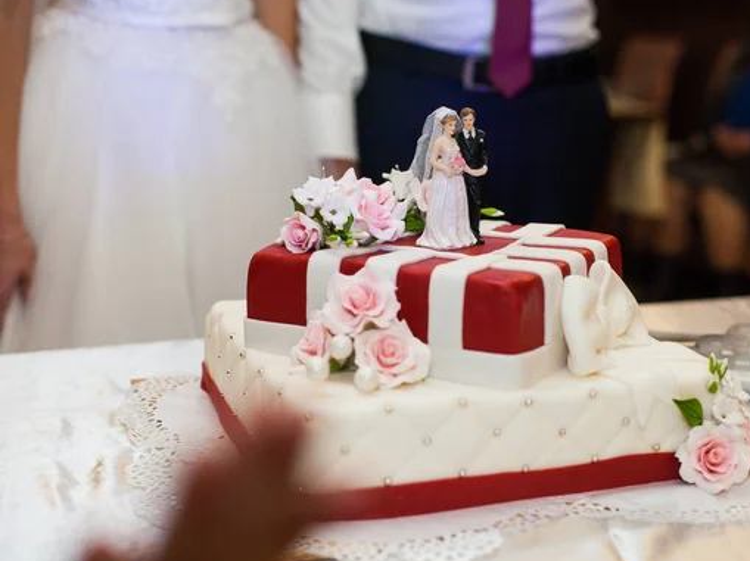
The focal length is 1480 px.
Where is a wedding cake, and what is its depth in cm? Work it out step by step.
Pixel: (460, 362)
Opposite edges: (212, 309), (747, 424)
Apparent size = √((747 - 212)² + (424 - 309)²) = 547 px
Actual size ≈ 43.3 cm
Distance = focal length × actual size / apparent size = 1480 × 43.3 / 547 = 117.2 cm
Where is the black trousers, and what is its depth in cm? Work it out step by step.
Pixel: (516, 140)
Opposite edges: (357, 105), (604, 167)
Apparent size = √((604 - 357)² + (167 - 105)²) = 255 px
Actual size ≈ 35.0 cm
Distance = focal length × actual size / apparent size = 1480 × 35.0 / 255 = 203.1 cm
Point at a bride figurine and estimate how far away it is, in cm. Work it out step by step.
Pixel: (444, 183)
Opposite edges: (438, 109), (450, 249)
Apparent size = √((450 - 438)² + (249 - 109)²) = 141 px
Actual size ≈ 11.9 cm
Distance = focal length × actual size / apparent size = 1480 × 11.9 / 141 = 124.9 cm
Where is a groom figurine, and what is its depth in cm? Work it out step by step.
Pixel: (475, 162)
Opposite edges: (469, 108), (479, 243)
Apparent size = √((479 - 469)² + (243 - 108)²) = 135 px
Actual size ≈ 11.6 cm
Distance = focal length × actual size / apparent size = 1480 × 11.6 / 135 = 127.2 cm
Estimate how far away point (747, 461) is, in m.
1.18
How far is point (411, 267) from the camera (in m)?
1.18
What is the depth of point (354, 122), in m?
2.02
